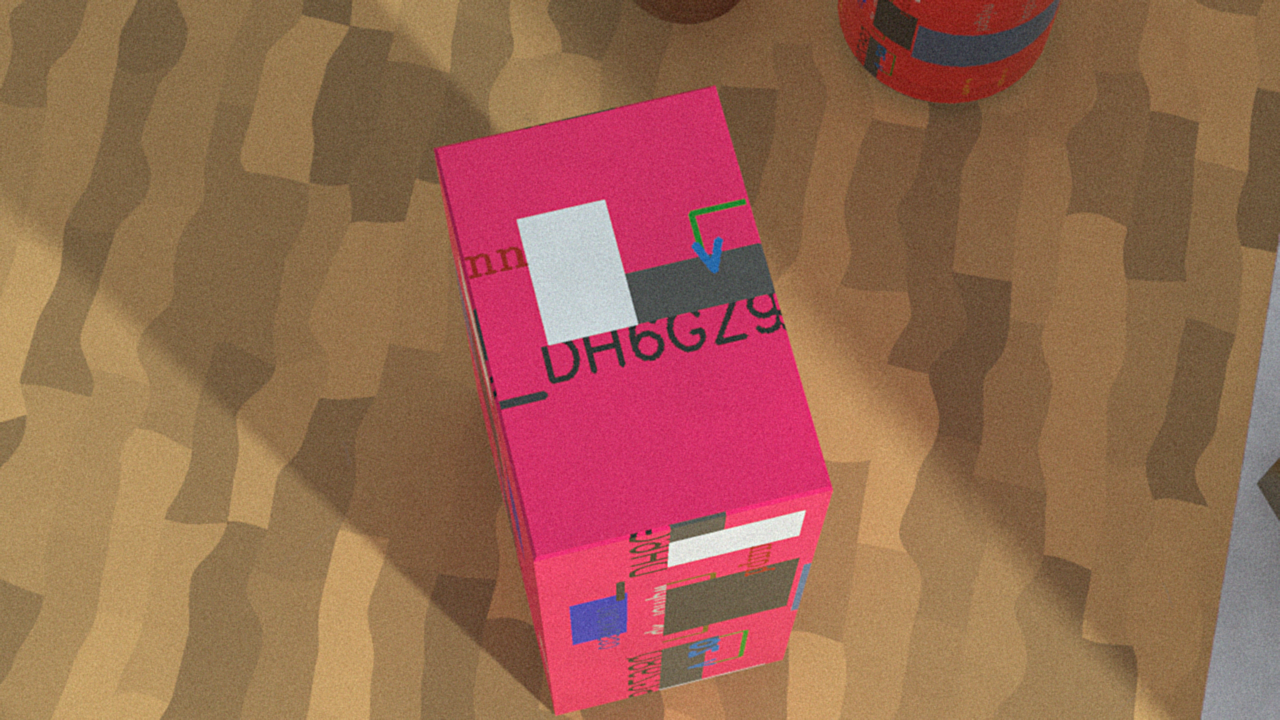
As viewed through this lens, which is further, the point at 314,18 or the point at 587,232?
the point at 314,18

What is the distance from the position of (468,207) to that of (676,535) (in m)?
0.09

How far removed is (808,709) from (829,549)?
0.05 metres

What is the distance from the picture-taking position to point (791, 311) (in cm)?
68.4

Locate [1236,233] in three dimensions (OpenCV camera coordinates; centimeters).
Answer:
(17.9, -3.8, 69.4)

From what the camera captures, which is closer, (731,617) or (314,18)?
(731,617)

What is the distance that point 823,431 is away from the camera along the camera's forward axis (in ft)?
2.20

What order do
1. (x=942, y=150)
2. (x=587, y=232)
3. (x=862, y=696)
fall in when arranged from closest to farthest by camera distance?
(x=587, y=232) < (x=862, y=696) < (x=942, y=150)

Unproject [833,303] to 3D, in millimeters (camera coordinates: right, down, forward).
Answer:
(57, -17, 685)

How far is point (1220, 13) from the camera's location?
28.32 inches

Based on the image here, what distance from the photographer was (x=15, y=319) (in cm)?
68.2

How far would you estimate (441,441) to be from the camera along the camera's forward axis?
2.198 feet

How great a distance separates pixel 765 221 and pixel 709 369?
0.20 m

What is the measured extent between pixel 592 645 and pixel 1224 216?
0.25 metres

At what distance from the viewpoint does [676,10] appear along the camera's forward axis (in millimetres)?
709

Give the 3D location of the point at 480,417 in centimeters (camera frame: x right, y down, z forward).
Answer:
(-4.6, 1.7, 67.3)

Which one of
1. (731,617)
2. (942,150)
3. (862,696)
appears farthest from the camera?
(942,150)

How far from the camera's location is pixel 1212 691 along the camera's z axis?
644 millimetres

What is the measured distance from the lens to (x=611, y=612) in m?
0.55

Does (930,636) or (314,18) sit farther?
(314,18)

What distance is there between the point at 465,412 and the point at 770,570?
155 mm

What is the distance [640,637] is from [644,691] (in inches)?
2.66

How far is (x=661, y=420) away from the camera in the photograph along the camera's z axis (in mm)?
497
